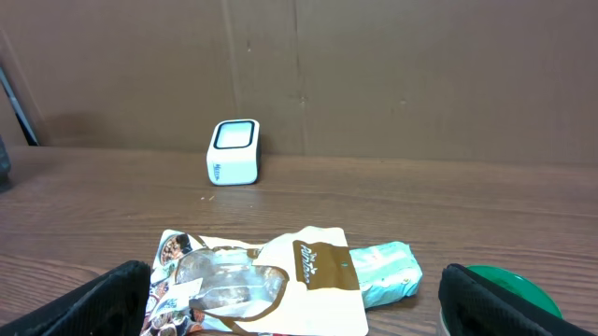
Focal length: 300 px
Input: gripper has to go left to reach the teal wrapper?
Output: No.
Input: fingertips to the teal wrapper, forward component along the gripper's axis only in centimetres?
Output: 17.4 cm or so.
